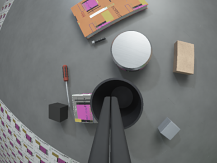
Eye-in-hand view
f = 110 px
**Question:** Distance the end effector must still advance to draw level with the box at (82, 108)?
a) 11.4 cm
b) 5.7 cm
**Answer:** b

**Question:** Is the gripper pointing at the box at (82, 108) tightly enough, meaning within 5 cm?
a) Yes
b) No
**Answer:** b

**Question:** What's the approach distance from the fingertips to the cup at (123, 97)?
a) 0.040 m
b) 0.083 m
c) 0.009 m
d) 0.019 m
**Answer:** b

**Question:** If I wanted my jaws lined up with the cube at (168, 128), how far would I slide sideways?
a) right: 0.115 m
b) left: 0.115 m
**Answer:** a

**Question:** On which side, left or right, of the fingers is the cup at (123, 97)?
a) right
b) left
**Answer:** a

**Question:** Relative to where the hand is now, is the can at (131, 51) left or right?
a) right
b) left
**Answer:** a

